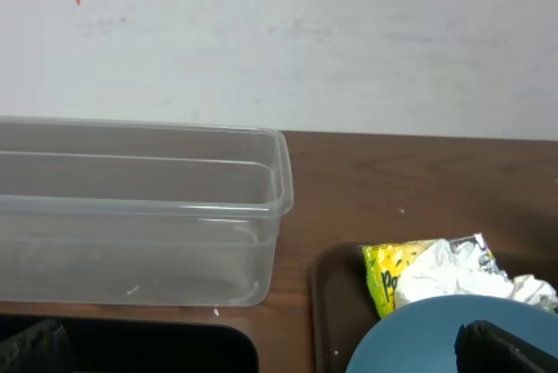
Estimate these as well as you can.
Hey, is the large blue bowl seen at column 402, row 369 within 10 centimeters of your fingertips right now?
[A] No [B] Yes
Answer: A
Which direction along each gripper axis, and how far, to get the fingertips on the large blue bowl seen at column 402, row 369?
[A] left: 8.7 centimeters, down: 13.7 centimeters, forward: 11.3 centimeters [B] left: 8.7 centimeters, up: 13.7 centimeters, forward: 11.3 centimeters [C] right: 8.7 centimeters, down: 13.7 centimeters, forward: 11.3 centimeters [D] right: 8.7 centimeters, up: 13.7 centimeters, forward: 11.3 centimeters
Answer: C
